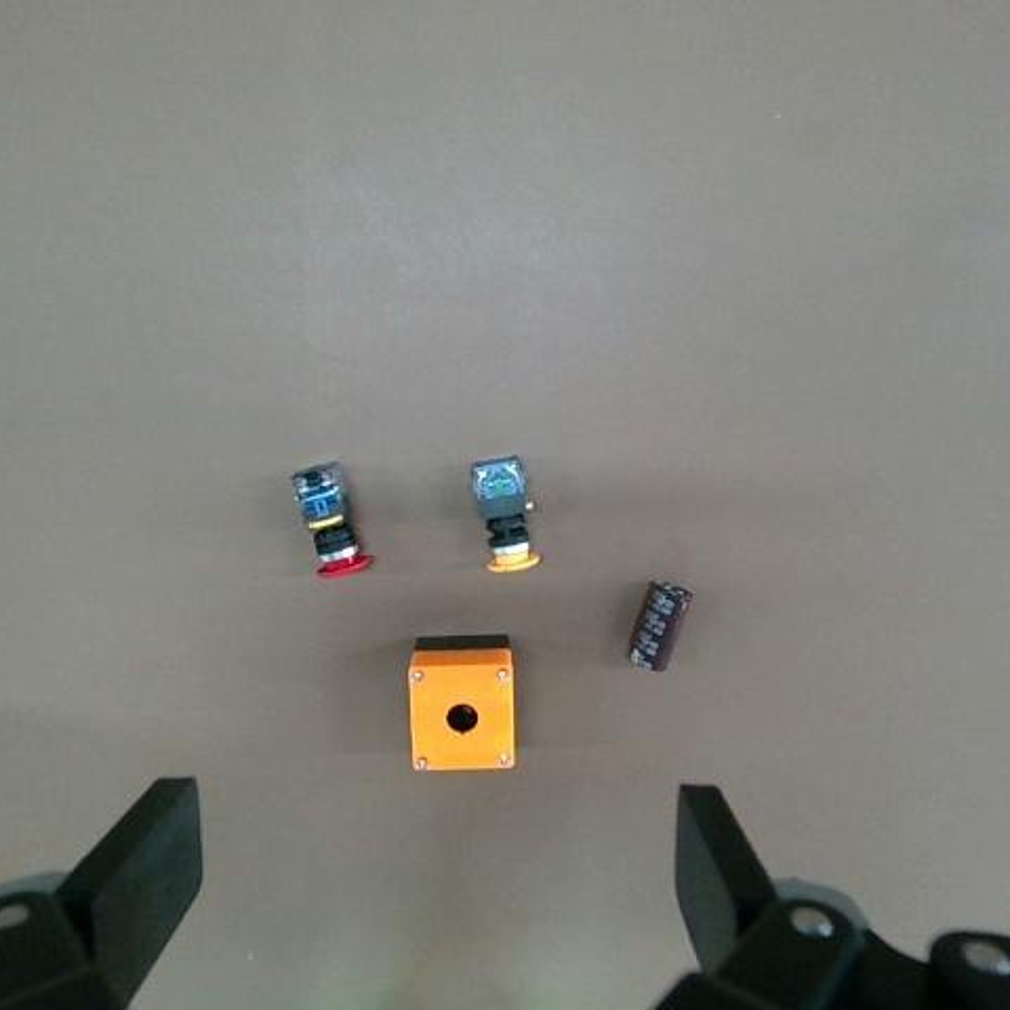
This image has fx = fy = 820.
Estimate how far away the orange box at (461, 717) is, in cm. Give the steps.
True size ~ 9.5 cm
Edges: (461, 636), (461, 769)
Size in the image = 769 - 636 = 133 px
Distance = focal length * true size / size in the image = 820 * 9.5 / 133 = 58.6 cm
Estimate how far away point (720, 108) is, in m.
0.55
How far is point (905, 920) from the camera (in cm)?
67.5
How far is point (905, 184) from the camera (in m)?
0.56
